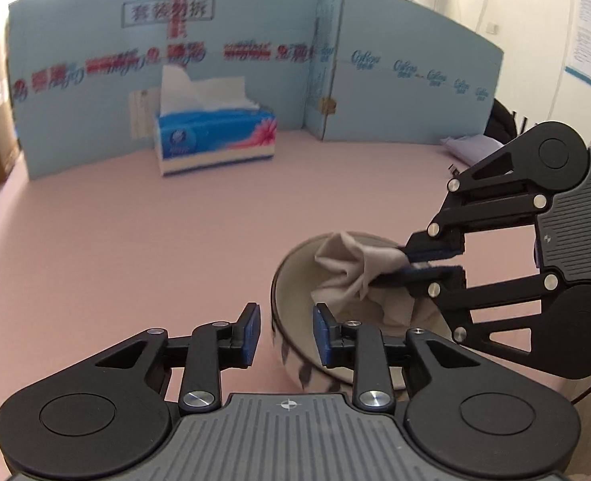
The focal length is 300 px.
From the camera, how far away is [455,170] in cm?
45.0

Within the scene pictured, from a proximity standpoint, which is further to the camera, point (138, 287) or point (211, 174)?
point (211, 174)

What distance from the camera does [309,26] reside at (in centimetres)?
40.0

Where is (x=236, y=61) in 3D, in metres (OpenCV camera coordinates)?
(-0.088, -0.272, 0.388)

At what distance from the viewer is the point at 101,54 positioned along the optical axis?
0.276 m

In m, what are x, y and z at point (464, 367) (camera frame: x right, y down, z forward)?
(0.051, 0.038, 0.074)

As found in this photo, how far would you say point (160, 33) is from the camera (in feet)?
0.996

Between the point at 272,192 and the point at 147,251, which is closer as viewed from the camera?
the point at 147,251

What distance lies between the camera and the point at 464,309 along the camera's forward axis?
13.0 cm

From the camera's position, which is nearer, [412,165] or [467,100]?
[412,165]

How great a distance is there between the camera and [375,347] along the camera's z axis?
8.9 cm

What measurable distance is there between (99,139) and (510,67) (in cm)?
253.0

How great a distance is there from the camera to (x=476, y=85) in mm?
525

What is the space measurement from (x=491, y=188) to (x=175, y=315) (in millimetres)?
216

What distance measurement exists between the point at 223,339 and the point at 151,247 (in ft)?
0.573

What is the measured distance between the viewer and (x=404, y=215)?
13.33 inches

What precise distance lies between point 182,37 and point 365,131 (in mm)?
349

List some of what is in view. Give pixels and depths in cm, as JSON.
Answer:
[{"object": "pink tabletop", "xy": [129, 253], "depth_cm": 23.5}, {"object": "light blue printed cardboard screen", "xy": [89, 105], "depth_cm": 30.9}]
